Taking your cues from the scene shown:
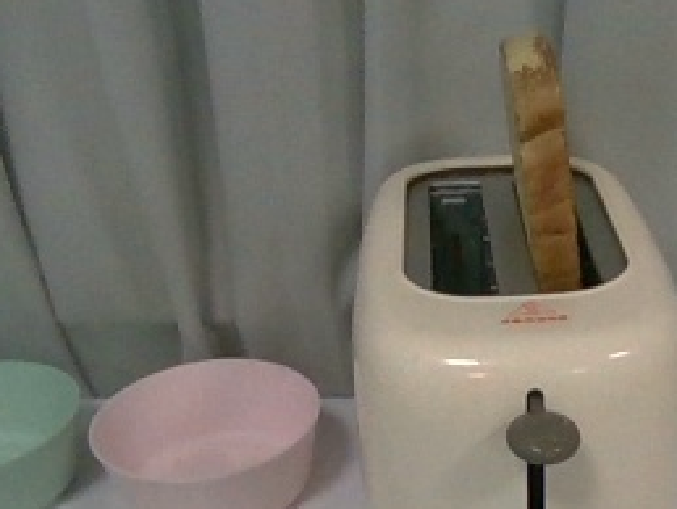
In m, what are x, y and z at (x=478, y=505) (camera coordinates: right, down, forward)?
(0.050, 0.090, 0.367)

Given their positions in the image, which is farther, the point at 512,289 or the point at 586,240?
the point at 586,240

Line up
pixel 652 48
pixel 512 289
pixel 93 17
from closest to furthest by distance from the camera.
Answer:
pixel 512 289, pixel 652 48, pixel 93 17

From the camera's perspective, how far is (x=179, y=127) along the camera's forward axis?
569 millimetres

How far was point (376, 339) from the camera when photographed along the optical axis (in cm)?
38.2

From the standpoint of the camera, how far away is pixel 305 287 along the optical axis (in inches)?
23.55

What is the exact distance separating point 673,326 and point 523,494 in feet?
0.269

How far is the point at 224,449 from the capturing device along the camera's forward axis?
0.600 metres

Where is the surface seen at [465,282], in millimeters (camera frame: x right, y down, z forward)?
(52, 12, 430)

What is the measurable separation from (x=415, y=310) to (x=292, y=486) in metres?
0.182

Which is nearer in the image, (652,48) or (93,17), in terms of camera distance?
(652,48)

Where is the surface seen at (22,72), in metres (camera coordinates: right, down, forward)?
(-0.161, -0.092, 0.579)

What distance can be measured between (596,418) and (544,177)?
0.109 meters

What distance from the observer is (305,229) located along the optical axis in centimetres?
57.9

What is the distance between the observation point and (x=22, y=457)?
0.535m

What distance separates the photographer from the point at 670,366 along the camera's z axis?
36.1 cm

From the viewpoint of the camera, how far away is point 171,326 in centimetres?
64.0

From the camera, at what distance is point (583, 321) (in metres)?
0.371

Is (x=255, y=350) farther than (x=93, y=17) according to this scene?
Yes

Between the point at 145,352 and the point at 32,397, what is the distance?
2.76 inches

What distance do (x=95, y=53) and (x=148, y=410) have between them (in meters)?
0.191

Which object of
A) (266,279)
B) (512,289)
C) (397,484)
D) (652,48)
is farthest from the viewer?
(266,279)

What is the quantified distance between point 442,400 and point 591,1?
23.3 centimetres
